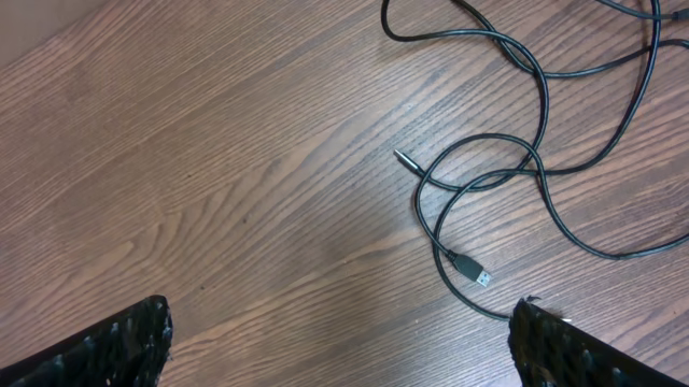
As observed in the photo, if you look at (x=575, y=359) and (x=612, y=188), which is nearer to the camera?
(x=575, y=359)

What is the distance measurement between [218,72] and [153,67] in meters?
0.08

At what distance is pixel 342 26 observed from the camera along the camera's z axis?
1.159 ft

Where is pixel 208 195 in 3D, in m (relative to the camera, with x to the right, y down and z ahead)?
(-0.144, 0.001, 0.367)

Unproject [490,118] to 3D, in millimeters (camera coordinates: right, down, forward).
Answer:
(137, -72, 330)

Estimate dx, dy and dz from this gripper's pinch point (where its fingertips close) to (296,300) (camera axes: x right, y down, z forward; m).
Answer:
(-0.048, 0.073, 0.255)

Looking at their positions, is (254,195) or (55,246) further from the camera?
(55,246)

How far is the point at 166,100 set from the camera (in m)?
0.38

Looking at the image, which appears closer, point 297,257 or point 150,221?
point 297,257

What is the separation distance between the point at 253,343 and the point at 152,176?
0.21 m

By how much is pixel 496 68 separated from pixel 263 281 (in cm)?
31.0

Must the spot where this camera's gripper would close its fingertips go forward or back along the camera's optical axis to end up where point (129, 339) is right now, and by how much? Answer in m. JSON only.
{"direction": "back", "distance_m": 0.019}

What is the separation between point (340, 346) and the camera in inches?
13.48

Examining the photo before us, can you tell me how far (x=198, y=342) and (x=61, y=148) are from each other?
0.884ft

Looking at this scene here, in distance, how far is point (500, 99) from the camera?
329 mm

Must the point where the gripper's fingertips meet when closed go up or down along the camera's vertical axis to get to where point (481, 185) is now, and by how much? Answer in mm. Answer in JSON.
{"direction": "up", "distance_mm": 42}

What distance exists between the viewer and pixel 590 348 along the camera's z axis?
68 millimetres

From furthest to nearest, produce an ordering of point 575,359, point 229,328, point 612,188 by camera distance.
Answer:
point 229,328 > point 612,188 > point 575,359

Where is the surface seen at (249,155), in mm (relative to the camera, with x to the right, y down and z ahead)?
(-100, -40, 362)

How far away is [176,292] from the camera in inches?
14.50

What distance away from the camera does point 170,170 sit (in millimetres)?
374

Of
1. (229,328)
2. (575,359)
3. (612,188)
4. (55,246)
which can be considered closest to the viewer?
(575,359)

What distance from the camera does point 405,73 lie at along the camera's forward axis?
1.125 ft

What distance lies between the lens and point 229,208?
363mm

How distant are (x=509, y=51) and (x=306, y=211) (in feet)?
0.81

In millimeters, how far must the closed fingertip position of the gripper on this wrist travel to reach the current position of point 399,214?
250

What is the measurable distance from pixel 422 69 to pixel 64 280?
1.477ft
